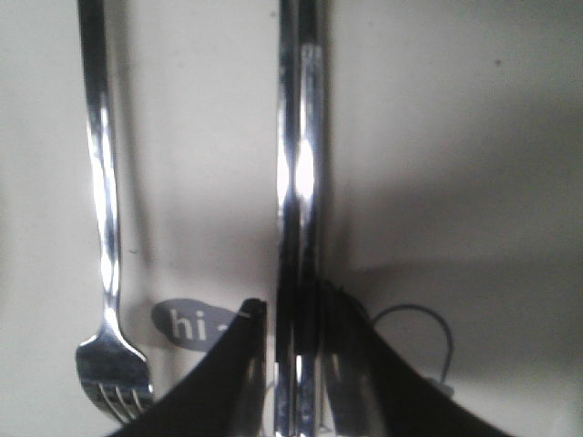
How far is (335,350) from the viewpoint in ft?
0.341

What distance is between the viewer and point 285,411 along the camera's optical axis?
0.136m

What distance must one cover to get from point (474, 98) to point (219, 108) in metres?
0.062

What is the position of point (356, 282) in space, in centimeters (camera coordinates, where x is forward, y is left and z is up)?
(12.4, -1.9, -2.1)

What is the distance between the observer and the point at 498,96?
0.338ft

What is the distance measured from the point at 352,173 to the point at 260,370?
0.178 feet

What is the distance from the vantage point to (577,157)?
0.340 feet

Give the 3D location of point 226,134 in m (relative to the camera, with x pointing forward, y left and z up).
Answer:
(0.119, 0.017, 0.020)

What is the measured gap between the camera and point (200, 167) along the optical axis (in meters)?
0.124

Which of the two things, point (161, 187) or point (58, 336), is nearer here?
point (161, 187)

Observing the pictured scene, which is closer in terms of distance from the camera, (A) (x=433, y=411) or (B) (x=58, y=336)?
(A) (x=433, y=411)

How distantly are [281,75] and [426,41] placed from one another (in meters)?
0.035

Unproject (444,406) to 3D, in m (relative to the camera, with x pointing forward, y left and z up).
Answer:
(0.067, -0.023, -0.030)

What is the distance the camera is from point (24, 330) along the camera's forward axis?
15.5 cm

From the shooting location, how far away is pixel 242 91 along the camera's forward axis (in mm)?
115

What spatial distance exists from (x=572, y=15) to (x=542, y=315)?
72 millimetres

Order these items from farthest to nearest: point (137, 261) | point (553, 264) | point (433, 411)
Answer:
point (137, 261) → point (553, 264) → point (433, 411)

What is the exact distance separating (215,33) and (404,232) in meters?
0.070

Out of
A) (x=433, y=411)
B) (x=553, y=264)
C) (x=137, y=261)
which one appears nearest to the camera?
(x=433, y=411)

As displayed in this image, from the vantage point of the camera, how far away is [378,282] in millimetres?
123

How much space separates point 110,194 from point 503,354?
0.385 ft

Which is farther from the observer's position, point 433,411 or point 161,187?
point 161,187

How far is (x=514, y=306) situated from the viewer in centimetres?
11.7
